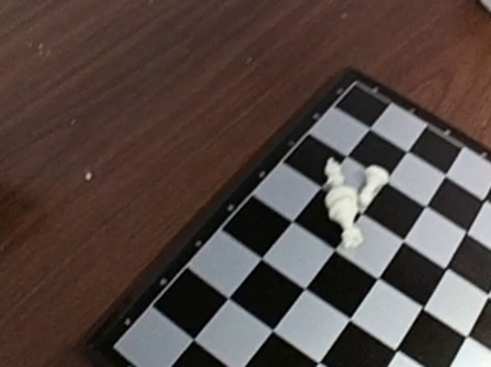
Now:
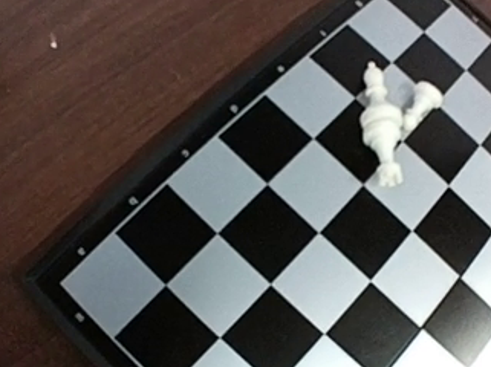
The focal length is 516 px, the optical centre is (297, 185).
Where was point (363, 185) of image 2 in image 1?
[335, 250]
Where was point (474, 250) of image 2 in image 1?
[432, 286]
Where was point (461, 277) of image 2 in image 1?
[423, 308]
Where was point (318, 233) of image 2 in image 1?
[305, 289]
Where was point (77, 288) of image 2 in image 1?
[126, 349]
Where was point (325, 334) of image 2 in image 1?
[319, 363]
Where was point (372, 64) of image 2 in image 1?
[331, 160]
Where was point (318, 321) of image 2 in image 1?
[313, 354]
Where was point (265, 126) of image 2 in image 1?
[255, 217]
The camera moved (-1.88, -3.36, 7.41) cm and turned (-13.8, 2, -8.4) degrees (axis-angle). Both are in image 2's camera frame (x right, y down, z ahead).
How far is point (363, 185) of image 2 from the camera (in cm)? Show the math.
Match in image 1: (335, 250)
Lens distortion: small
Without the rotation = (335, 250) rotated by (13.8, -2, 8.4) degrees = (316, 129)
Shift in y = 129 - 185 = -56 px
Pixels from centre = 129 - 185 = -56 px
Depth = (focal length * move down - pixels from centre * move ahead) / shift = (516 * (-3.36) - (-56) * 7.41) / (-56) = (-1733.76 - (-414.96)) / (-56) = -1318.8 / (-56) = 23.6 cm
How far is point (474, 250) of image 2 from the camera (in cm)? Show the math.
Match in image 1: (432, 286)
Lens distortion: too large to triangulate
Depth: about 23.9 cm
